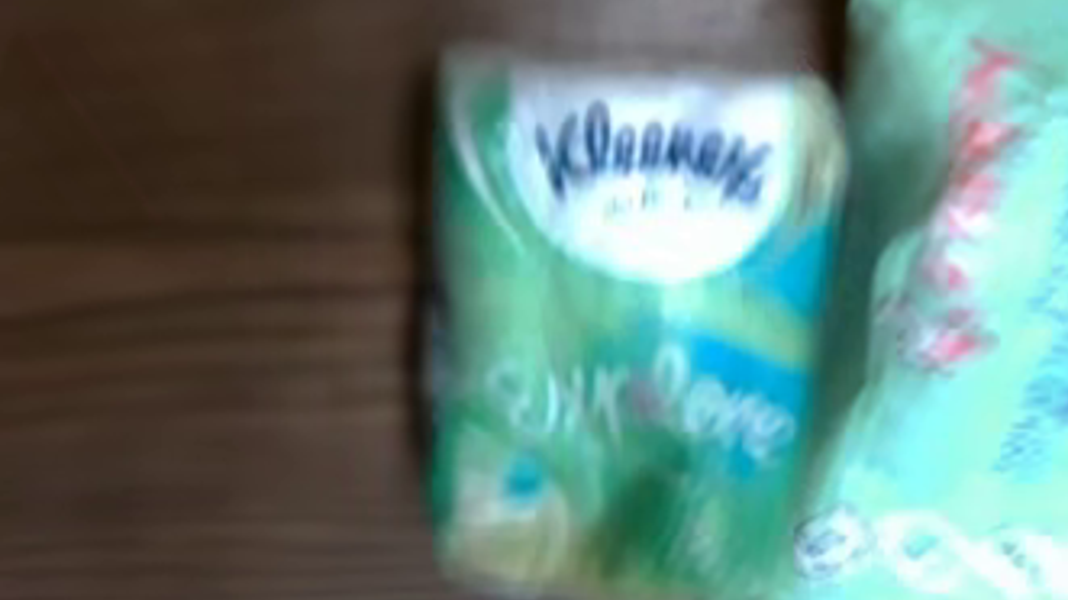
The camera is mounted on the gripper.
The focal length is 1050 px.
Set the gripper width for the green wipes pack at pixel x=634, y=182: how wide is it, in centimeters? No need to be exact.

5 cm or so.

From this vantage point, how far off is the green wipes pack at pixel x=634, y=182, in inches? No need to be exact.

5 in from the camera.

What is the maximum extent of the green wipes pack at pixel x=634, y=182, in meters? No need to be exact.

Roughly 0.07 m.

